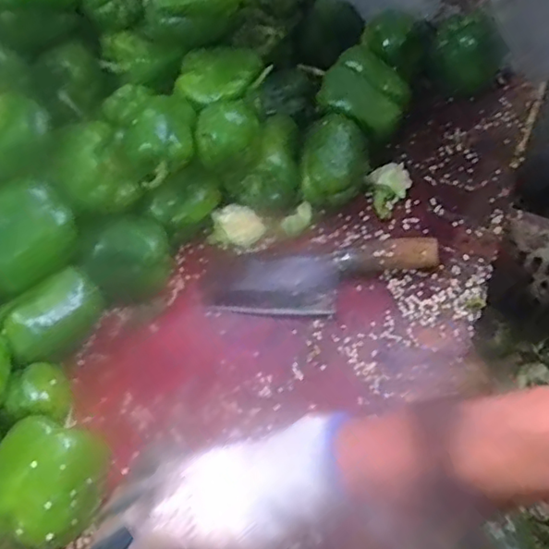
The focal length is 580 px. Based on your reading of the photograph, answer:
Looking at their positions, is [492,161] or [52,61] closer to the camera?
[52,61]

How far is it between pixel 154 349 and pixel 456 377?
26.9cm

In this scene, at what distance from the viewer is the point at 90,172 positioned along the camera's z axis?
0.508 meters

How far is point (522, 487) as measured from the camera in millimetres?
274

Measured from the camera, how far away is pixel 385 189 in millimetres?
591

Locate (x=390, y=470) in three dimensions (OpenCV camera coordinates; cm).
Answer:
(6.1, 10.3, 30.1)

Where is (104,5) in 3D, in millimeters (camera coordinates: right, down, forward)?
(-154, -246, 544)

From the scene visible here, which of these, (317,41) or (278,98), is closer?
(278,98)

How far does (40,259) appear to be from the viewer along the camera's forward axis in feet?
1.680

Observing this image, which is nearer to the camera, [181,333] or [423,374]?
[423,374]

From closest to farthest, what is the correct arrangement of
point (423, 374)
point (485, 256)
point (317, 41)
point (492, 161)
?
point (423, 374) → point (485, 256) → point (492, 161) → point (317, 41)

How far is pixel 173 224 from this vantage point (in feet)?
1.861

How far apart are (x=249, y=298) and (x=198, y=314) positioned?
49 mm

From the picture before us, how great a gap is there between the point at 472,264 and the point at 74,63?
0.414 meters

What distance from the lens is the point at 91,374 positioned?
1.765ft

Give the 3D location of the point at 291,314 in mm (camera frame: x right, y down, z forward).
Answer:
(16, 37, 536)

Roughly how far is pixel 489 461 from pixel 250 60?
1.441 feet

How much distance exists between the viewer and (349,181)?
565mm

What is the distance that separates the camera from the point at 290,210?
587 millimetres

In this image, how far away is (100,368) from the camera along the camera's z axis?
54.0 cm

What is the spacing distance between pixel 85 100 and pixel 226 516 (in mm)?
413

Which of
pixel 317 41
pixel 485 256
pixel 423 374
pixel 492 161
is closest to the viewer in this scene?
pixel 423 374

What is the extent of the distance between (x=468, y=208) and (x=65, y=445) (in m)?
0.420
